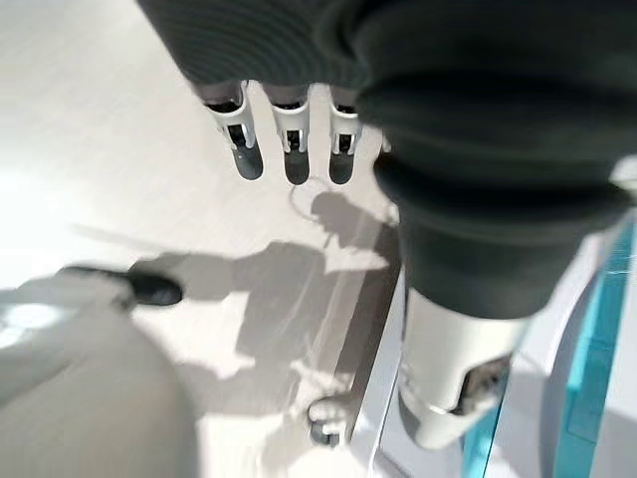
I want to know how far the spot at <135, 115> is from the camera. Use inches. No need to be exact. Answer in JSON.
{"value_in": 24}

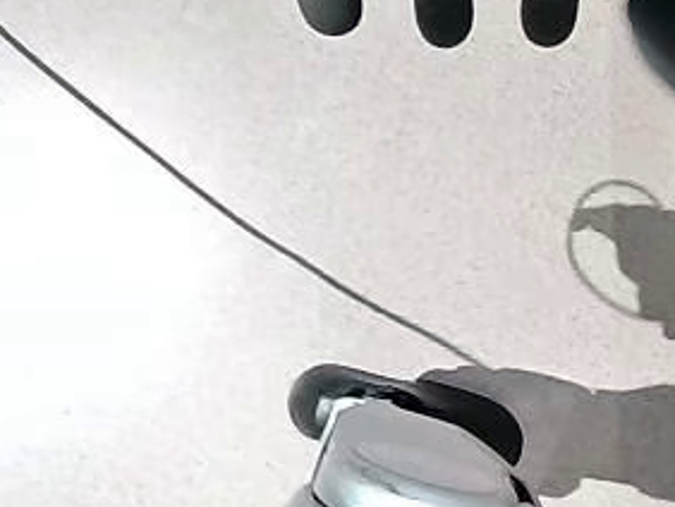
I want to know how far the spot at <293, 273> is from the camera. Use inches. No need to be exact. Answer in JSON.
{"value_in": 25}

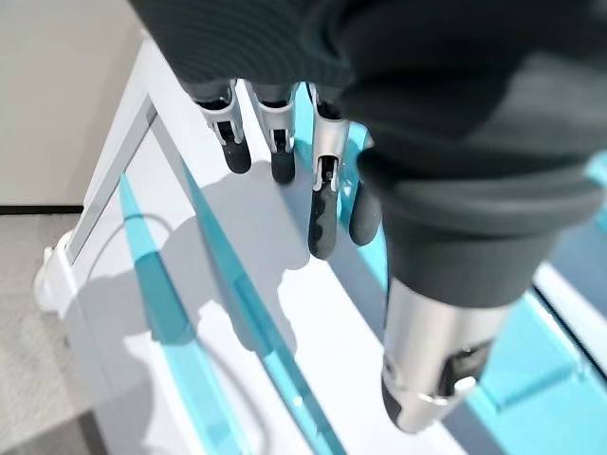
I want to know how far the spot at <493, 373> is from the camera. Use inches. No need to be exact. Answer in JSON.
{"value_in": 5}

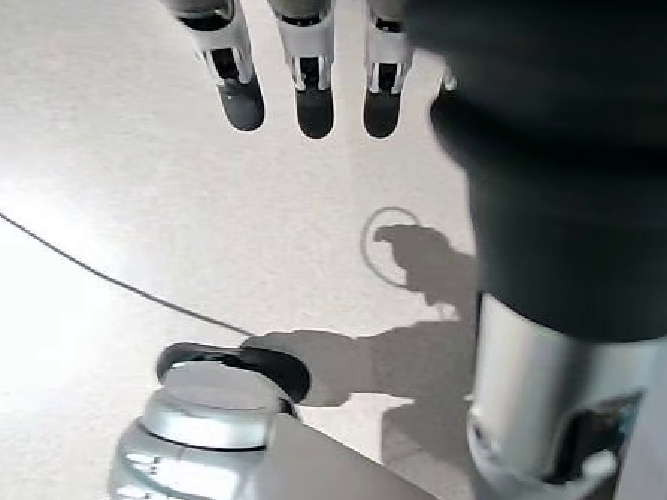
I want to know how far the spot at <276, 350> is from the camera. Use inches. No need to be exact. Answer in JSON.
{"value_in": 25}

